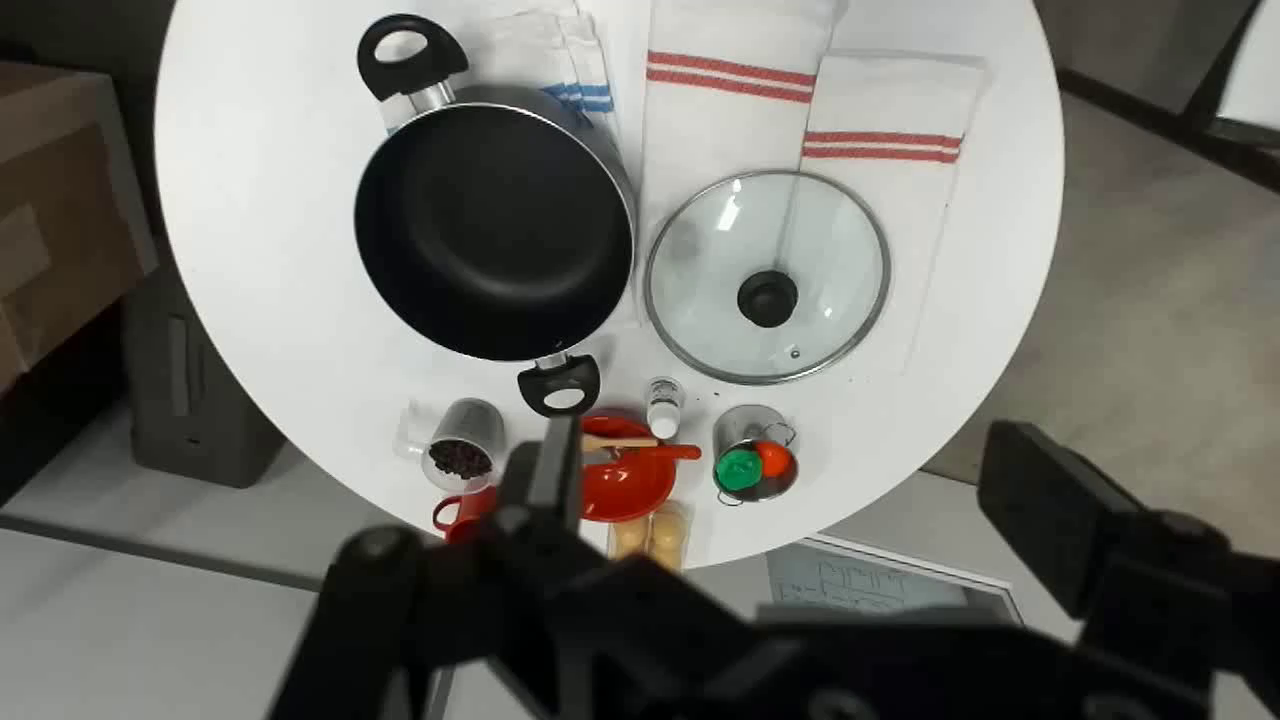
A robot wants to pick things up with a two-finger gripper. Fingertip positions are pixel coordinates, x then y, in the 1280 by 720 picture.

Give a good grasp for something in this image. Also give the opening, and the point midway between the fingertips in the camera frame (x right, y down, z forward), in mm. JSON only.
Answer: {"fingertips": [[550, 146], [585, 96]], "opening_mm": 51, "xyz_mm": [-61, -197, 599]}

